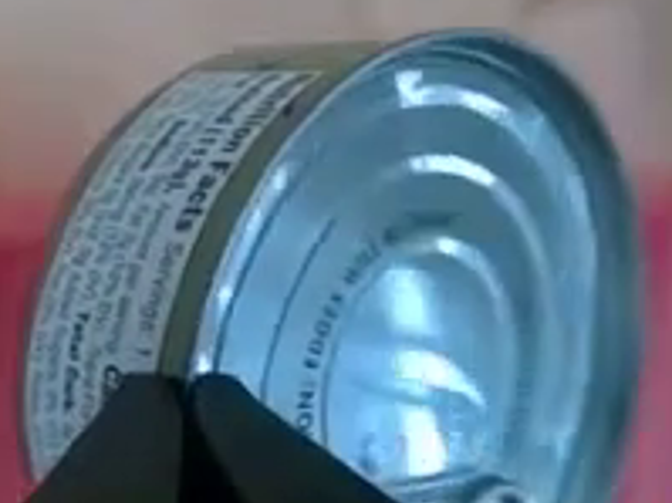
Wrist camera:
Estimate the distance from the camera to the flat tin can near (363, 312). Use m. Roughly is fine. around 0.14 m
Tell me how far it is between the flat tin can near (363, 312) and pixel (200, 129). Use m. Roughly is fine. around 0.03 m
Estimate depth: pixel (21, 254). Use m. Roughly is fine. around 0.22 m
